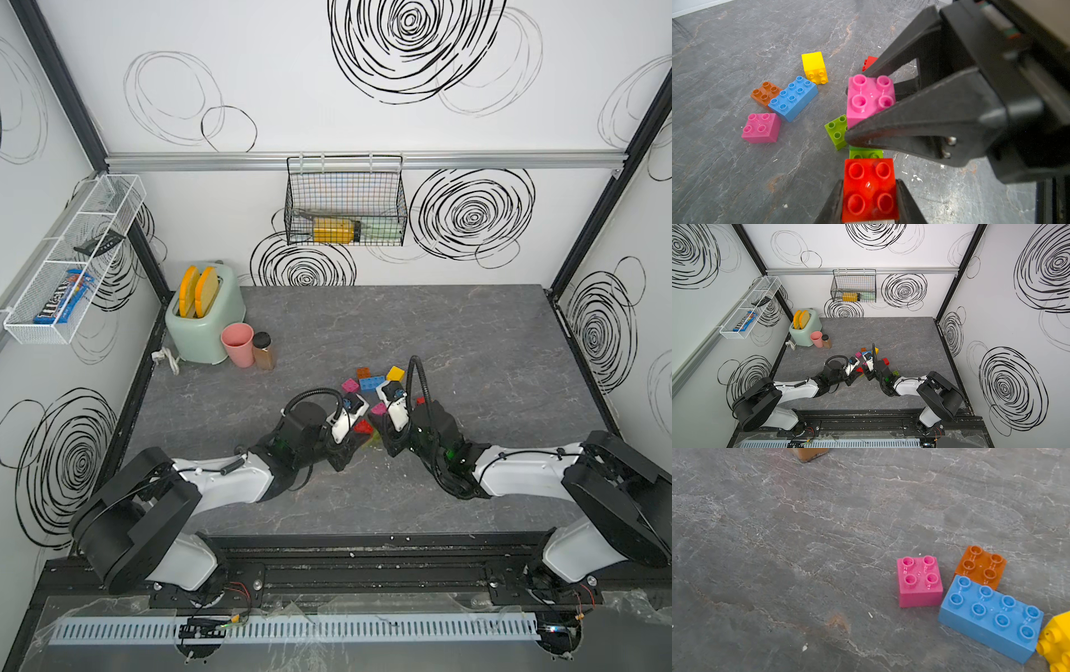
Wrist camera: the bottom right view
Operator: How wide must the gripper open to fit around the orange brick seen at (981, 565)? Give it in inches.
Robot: ~1.3 in
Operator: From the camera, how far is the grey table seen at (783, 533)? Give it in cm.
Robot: ~28.1 cm
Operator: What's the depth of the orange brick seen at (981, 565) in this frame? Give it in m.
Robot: ~0.230 m
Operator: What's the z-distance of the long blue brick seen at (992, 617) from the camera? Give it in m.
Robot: ~0.202 m
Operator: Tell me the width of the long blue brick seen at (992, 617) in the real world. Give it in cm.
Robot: ~3.5 cm
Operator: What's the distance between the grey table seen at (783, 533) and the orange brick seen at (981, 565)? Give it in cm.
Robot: ~17.9 cm
